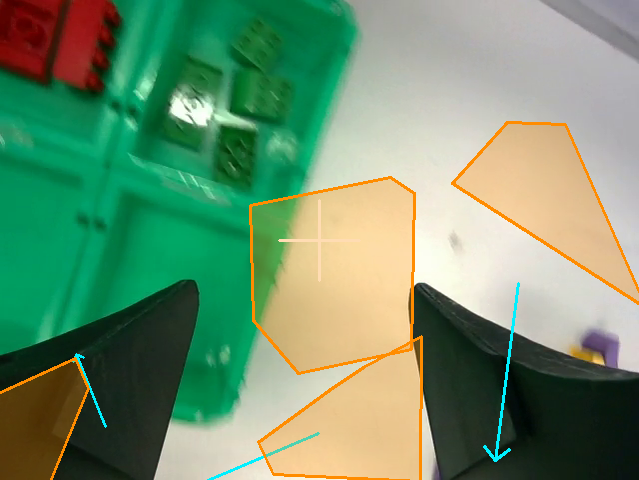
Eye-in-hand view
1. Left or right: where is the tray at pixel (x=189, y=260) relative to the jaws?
left
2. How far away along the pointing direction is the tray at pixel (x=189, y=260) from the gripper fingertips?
11.0 centimeters
